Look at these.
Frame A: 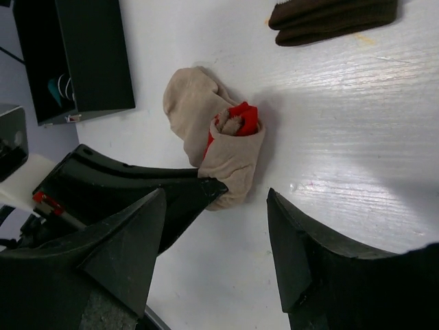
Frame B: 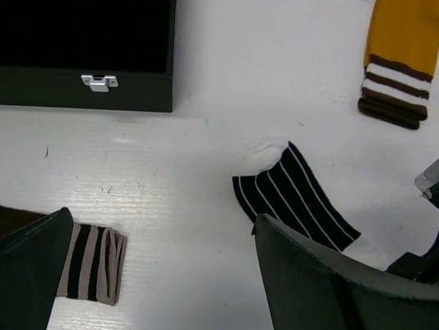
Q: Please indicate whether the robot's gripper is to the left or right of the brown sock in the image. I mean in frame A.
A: Left.
